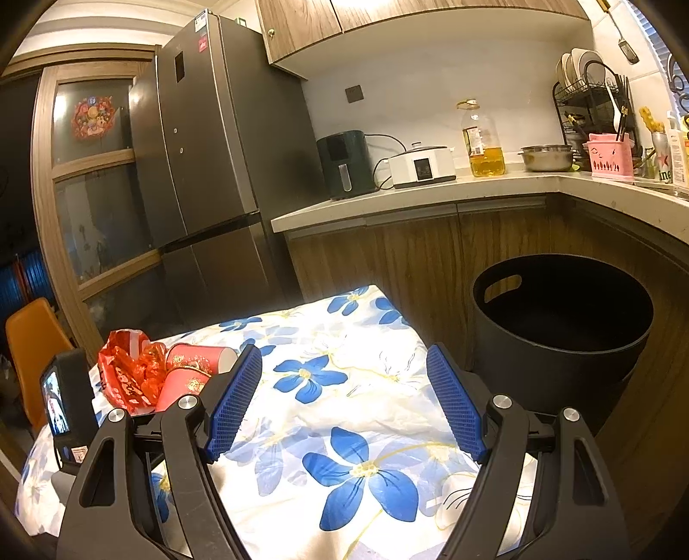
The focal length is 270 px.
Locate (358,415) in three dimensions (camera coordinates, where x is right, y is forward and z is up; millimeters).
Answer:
(15, 233, -128)

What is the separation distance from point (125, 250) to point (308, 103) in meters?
1.259

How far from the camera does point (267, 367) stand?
0.341 m

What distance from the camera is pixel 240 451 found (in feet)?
0.664

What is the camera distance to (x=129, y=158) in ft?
3.139

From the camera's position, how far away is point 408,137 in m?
1.137

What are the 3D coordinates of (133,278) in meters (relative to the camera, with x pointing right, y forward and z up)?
(-1.061, 1.044, 0.018)

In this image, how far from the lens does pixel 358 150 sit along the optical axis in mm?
1078

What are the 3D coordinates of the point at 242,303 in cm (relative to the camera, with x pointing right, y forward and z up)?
(-39.7, 99.8, -8.3)

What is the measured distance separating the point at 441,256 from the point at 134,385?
82.2 centimetres

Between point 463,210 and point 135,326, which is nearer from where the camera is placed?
point 463,210

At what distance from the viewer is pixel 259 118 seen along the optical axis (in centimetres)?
87.4

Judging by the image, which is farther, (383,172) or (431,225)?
(383,172)

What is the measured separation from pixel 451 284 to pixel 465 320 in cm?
14.8

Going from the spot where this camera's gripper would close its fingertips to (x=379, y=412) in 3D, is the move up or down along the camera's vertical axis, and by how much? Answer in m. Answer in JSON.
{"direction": "down", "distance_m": 0.088}

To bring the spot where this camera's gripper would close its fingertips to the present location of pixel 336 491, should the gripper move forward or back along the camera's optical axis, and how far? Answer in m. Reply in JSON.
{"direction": "forward", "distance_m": 0.030}

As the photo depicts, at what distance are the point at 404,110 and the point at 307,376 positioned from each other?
127.8 cm

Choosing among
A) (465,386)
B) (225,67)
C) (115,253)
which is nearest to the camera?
(465,386)

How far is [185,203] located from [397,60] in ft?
3.981

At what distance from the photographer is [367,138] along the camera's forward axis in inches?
47.20

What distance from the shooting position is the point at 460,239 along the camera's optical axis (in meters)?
0.743

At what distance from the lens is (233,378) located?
89 mm

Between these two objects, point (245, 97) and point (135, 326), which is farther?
point (135, 326)

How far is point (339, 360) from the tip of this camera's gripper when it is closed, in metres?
0.224

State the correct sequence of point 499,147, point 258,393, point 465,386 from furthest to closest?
point 499,147 → point 258,393 → point 465,386

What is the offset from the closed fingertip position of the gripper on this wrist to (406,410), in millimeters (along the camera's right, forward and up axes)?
(59, 95, -84)

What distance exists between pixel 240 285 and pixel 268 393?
75.6 cm
